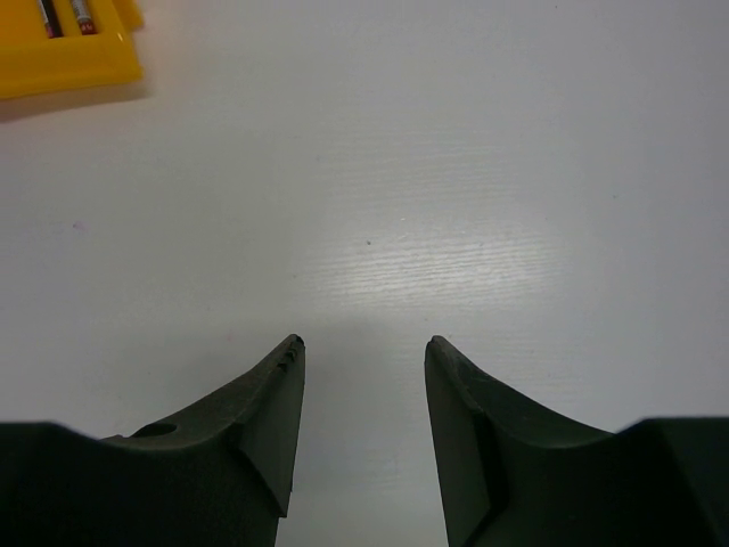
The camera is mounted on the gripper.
Length of the straight line joining the surface at (189, 398) and the surface at (19, 135), in cm? 21.2 centimetres
How far apart are the surface at (612, 262) and the surface at (460, 113) in real space, point to point, in cm? 14.9 centimetres
how far between the surface at (548, 335) and the surface at (534, 181)
In cm, please. 10.7 centimetres
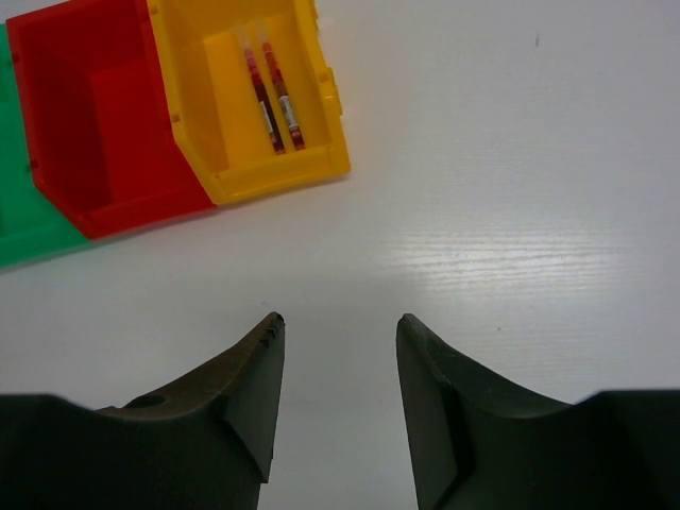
Length of the straight line joining the surface at (489, 278) and the surface at (461, 68), in cm? 18.3 centimetres
How far apart are the surface at (279, 287) and the surface at (512, 78) in real space, point to point, in cm? 26.9 centimetres
how far between the surface at (230, 296) and the surface at (374, 326)
In cm, please. 13.0 centimetres
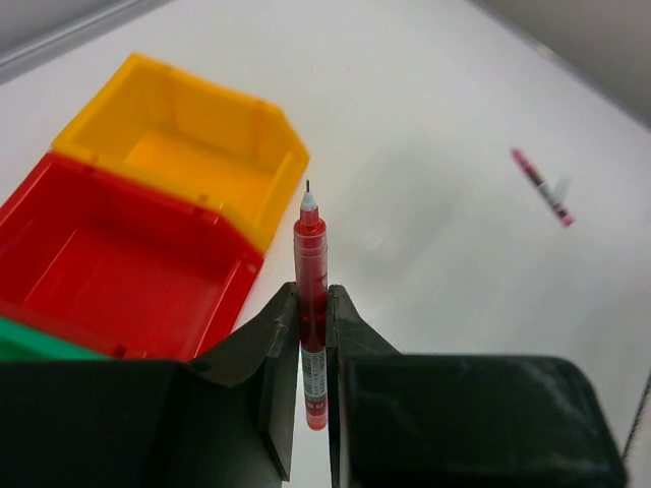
Length of the straight line joining the surface at (169, 230) and the surface at (426, 310), in cm? 24.7 centimetres
How far apart are the surface at (548, 299) and the surface at (257, 363) in real space, point to point, in cm? 42.6 centimetres
how far between the surface at (390, 177) and the surface at (315, 320)
In cm, please. 33.5 centimetres
